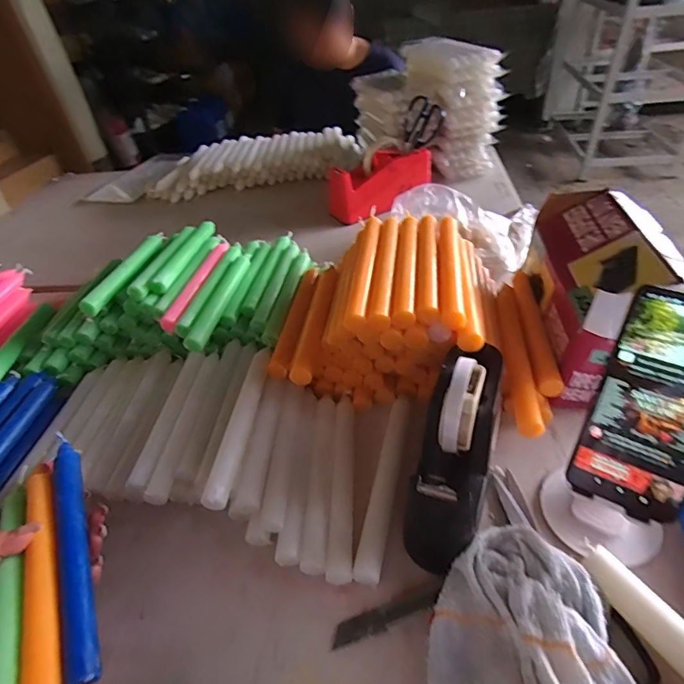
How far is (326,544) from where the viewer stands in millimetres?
391

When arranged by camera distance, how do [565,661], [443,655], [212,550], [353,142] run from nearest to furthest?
[565,661] → [443,655] → [212,550] → [353,142]

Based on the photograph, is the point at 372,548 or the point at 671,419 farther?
the point at 372,548

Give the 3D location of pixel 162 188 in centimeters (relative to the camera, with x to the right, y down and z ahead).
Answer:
(-42.7, -36.4, 106.0)

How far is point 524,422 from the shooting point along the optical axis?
421 millimetres

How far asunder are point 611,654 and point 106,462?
472mm

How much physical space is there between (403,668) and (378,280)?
33.7cm

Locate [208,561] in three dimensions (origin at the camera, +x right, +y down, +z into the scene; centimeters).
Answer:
(-12.0, 19.7, 40.2)

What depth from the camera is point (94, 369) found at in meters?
0.596

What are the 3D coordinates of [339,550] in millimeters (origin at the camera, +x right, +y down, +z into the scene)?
(-2, 180, 386)

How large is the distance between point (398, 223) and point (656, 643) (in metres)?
0.467

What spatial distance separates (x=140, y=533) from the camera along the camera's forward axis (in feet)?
1.390

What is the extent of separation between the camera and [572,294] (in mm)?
470

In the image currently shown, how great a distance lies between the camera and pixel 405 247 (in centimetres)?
52.1

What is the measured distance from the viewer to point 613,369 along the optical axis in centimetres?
32.4

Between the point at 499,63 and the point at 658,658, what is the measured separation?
96.3cm

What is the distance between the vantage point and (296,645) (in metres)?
0.346

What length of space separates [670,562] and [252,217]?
0.951 metres

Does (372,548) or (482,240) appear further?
(482,240)

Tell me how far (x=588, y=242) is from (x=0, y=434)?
695mm

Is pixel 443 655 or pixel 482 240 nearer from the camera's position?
pixel 443 655

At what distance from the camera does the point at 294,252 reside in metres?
0.703

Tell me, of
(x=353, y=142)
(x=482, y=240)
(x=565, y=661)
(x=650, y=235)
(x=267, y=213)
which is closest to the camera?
(x=565, y=661)
